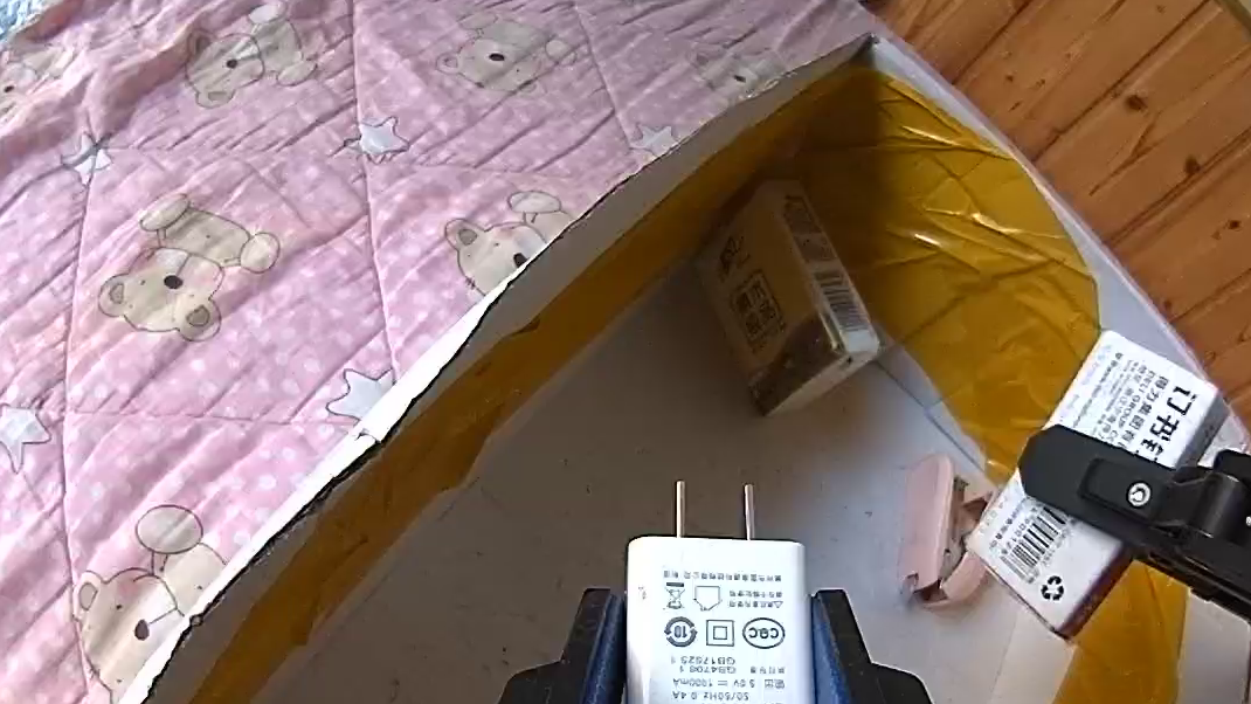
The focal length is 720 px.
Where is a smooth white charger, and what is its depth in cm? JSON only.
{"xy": [719, 662], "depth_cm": 10.9}
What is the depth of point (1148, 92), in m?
0.426
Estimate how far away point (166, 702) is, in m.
0.079
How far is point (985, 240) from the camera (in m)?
0.252
